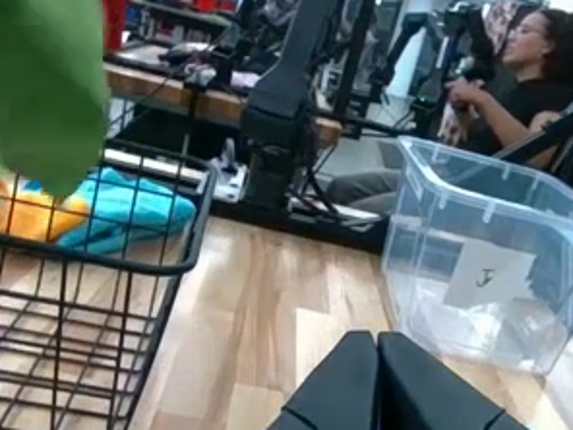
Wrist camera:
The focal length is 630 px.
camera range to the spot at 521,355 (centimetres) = 54.8
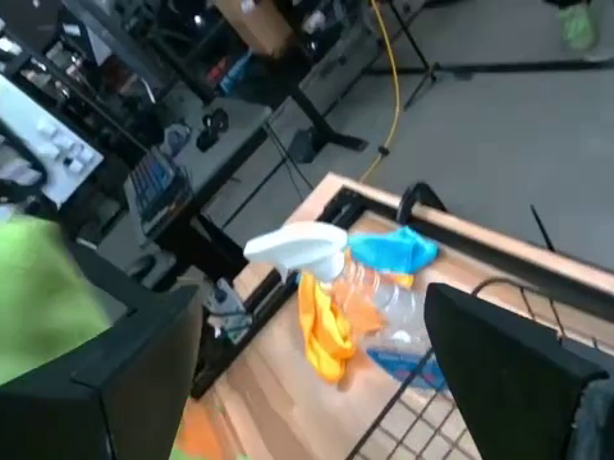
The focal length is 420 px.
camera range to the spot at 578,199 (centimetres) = 150.6
